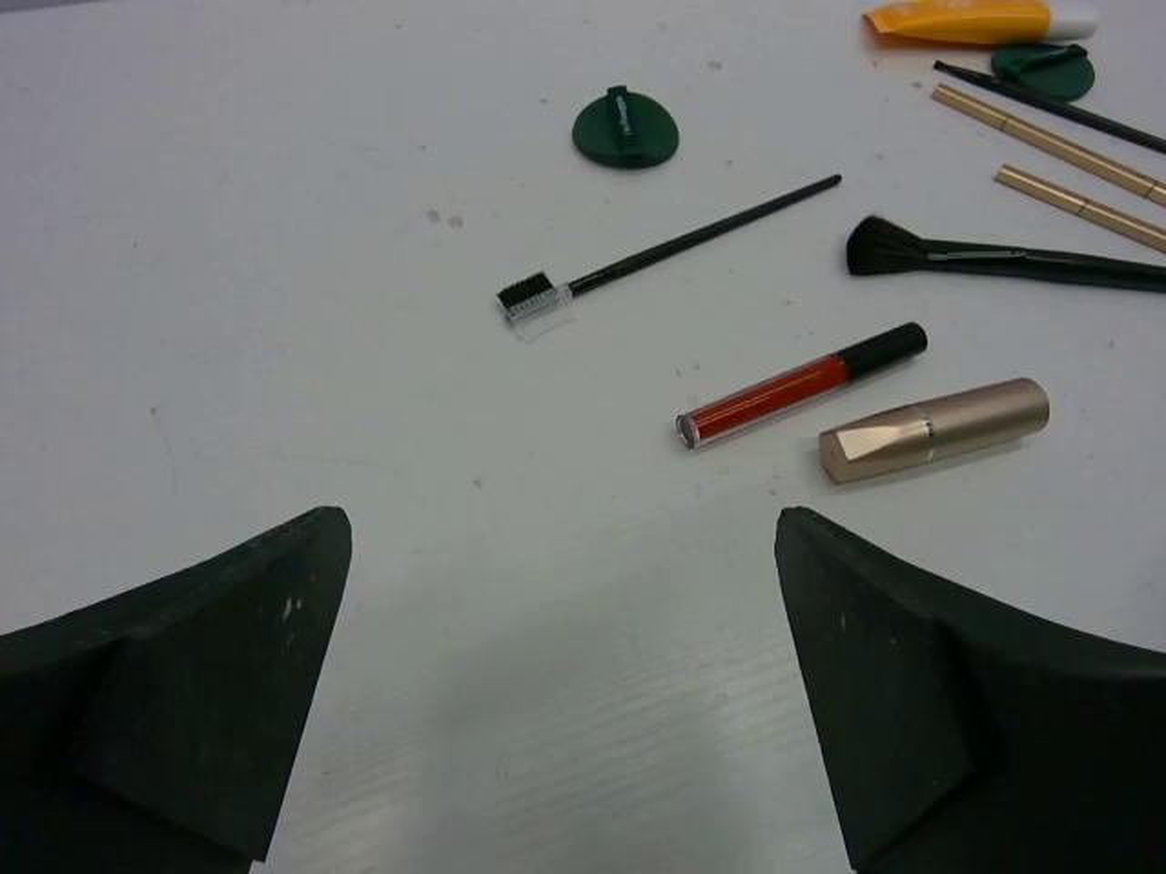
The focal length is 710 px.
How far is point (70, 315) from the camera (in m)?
0.28
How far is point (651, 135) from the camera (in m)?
0.34
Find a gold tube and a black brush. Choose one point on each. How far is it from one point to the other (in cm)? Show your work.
Gold tube: pixel (1033, 186), depth ≈ 32.8 cm
Black brush: pixel (880, 246), depth ≈ 29.9 cm
Offset across the image ≈ 9.2 cm
Depth offset = 32.8 - 29.9 = 2.9 cm
Straight-line distance = √(offset across the image² + depth offset²) = √(9.2² + 2.9²) = 9.6 cm
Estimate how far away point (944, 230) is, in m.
0.32
